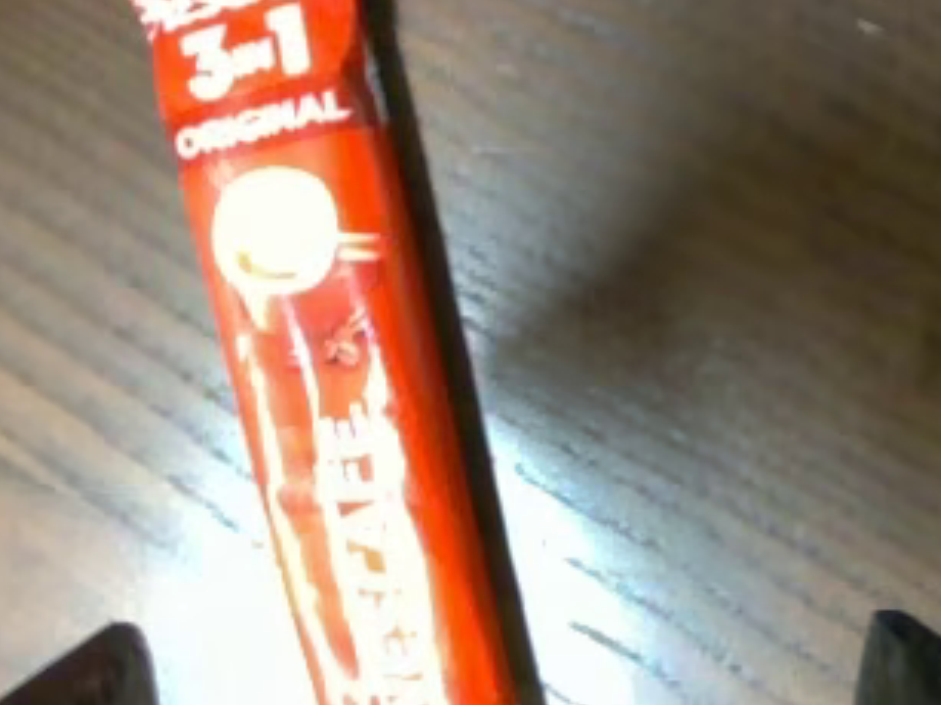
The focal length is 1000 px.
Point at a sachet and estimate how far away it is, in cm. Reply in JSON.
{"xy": [329, 381], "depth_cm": 13.1}
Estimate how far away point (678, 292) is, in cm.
13.0
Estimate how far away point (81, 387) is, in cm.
15.5
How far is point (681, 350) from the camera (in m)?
0.131
